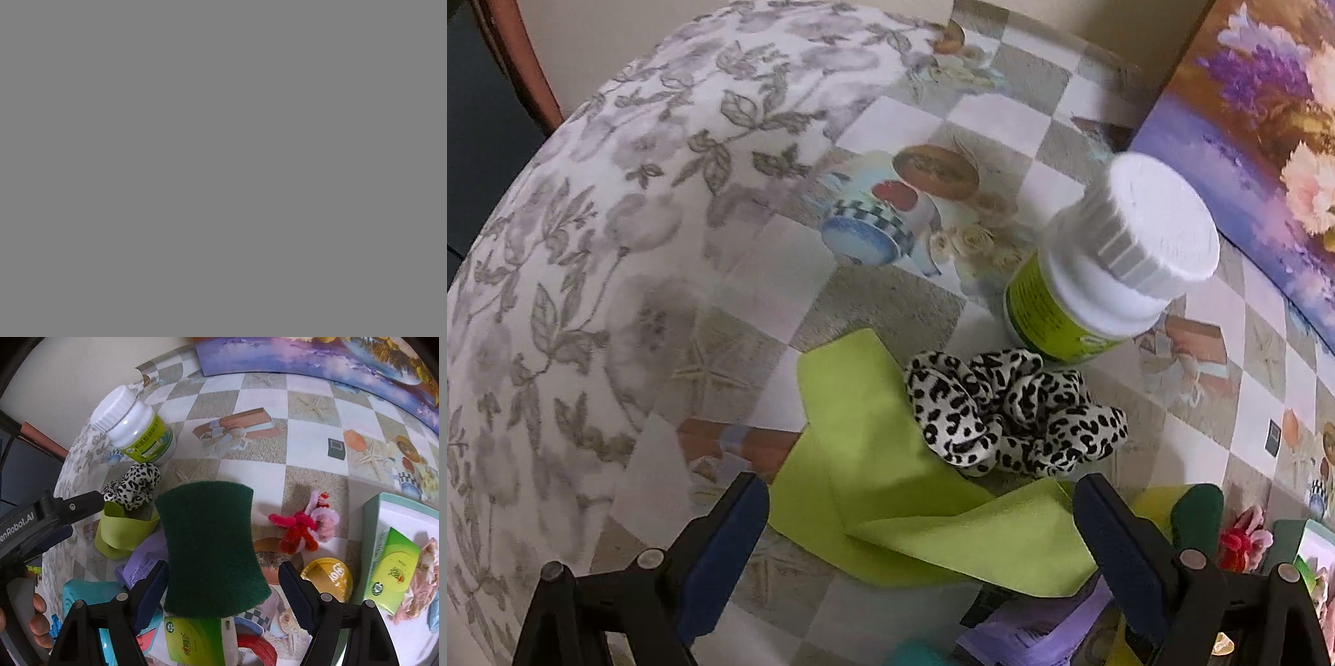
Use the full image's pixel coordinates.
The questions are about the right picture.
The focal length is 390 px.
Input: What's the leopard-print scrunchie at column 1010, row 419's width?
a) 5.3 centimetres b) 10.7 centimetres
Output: a
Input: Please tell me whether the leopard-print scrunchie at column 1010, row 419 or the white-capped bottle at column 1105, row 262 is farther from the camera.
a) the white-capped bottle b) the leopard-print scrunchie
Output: b
